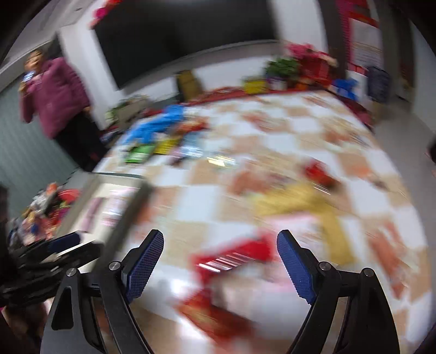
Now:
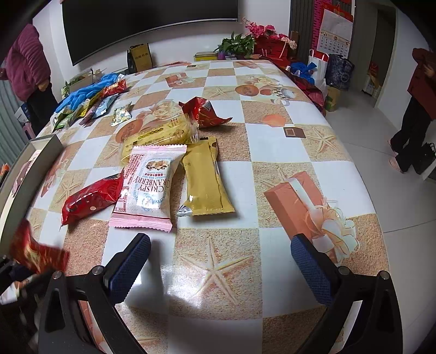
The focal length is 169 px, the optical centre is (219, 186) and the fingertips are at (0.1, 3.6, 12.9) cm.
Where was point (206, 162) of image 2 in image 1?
[338, 226]
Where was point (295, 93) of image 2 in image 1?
[369, 139]
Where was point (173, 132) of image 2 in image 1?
[310, 200]
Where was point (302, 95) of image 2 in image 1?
[375, 141]
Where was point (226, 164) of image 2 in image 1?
[345, 223]
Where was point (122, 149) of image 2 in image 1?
[257, 209]
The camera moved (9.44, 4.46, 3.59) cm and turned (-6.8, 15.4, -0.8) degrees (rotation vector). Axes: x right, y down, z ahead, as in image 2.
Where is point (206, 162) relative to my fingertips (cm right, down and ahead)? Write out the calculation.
Same point in image 1: (338, 226)
Lens distortion: too large to triangulate
Depth by eye ≈ 13.6 cm
Right of the camera = (x - centre x) · depth / focal length = (206 - 219) · 13.6 / 169 = -1.0 cm
Down from the camera = (y - centre y) · depth / focal length = (162 - 186) · 13.6 / 169 = -1.9 cm
Offset = (right, down, depth) - fingertips = (-1.0, -1.9, 13.6) - (0.1, 3.6, 12.9) = (-1.1, -5.5, 0.7) cm
Would closing now pinch that exact spot? no
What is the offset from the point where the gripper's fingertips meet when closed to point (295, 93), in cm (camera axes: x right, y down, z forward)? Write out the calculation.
Same point in image 1: (369, 139)
Lens distortion: too large to triangulate
Depth by eye ≈ 24.0 cm
Right of the camera ≈ 13.2 cm
Down from the camera ≈ -16.2 cm
Offset = (right, down, depth) - fingertips = (13.2, -16.2, 24.0) - (0.1, 3.6, 12.9) = (13.1, -19.8, 11.1) cm
Would closing now pinch that exact spot? no
